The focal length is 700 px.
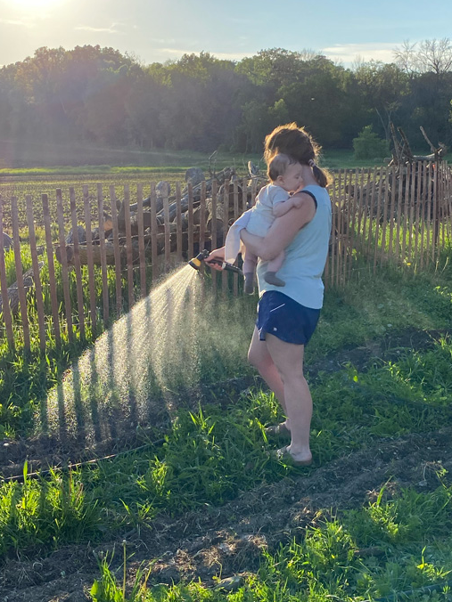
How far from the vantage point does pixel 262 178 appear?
30.8ft

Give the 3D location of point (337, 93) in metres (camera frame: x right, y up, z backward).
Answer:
(8.01, 14.82, -50.03)

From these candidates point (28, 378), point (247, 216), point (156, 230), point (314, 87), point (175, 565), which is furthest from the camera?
point (314, 87)

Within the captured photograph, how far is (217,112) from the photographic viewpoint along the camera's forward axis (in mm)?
55096

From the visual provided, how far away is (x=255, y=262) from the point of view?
425 cm

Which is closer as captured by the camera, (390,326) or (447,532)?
(447,532)

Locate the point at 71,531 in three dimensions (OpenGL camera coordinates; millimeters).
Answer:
(-826, -1239, -3767)

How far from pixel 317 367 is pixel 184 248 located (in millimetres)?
2910

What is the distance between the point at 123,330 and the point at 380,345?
258 cm

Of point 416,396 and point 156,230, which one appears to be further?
point 156,230

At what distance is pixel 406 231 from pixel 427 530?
7042 millimetres

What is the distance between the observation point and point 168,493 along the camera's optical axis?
404cm

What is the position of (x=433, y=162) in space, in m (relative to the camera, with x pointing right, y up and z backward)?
(3.33, 2.22, -11.08)

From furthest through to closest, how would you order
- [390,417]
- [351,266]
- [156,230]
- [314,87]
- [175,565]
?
[314,87] → [351,266] → [156,230] → [390,417] → [175,565]

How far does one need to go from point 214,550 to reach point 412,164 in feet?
26.6

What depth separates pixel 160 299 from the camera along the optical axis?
24.6 feet

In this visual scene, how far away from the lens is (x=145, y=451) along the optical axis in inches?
184

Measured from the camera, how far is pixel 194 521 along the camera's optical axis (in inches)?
151

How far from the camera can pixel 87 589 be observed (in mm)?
3188

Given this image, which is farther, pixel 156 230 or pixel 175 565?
pixel 156 230

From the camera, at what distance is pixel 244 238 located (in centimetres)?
398

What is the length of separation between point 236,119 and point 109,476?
170 feet

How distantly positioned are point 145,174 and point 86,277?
27082 mm
